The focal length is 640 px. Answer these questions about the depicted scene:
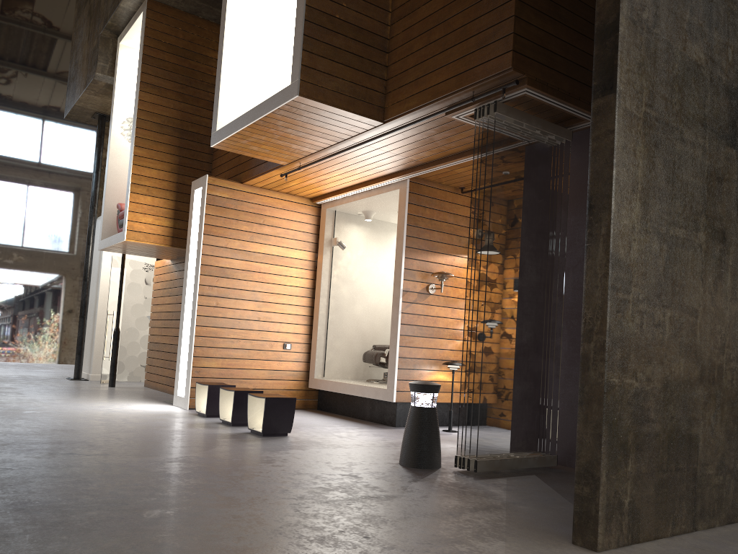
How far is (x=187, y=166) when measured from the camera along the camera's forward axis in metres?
9.47

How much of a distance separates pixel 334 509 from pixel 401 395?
405 centimetres

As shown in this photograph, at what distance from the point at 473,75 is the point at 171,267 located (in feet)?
23.7

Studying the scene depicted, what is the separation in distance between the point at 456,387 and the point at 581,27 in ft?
14.6

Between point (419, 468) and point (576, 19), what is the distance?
12.6ft

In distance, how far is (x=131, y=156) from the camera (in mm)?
9039

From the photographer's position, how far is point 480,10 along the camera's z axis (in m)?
5.08

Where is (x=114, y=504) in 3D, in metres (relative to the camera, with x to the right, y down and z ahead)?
(-1.37, 1.05, 3.44)

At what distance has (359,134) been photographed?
6.40 m

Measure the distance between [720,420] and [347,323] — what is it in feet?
20.1

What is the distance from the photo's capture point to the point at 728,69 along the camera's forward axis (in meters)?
3.98

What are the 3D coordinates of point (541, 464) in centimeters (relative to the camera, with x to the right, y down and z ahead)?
(146, 131, 541)

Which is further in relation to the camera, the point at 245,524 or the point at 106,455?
the point at 106,455

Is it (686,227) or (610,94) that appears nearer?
(610,94)

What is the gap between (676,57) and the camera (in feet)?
11.9

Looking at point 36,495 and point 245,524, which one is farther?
point 36,495

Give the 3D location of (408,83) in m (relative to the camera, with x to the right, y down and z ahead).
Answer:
(0.36, -2.05, 5.79)

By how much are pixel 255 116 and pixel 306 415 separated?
13.1 ft

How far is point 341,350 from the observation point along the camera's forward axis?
9.39 metres

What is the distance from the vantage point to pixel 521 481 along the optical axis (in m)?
4.86

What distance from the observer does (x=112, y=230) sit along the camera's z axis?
1024 cm

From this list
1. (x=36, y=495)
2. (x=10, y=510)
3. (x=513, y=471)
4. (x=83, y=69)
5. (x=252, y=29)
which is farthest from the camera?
(x=83, y=69)

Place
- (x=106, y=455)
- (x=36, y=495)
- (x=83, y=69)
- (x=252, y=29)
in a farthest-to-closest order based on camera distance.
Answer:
(x=83, y=69) → (x=252, y=29) → (x=106, y=455) → (x=36, y=495)
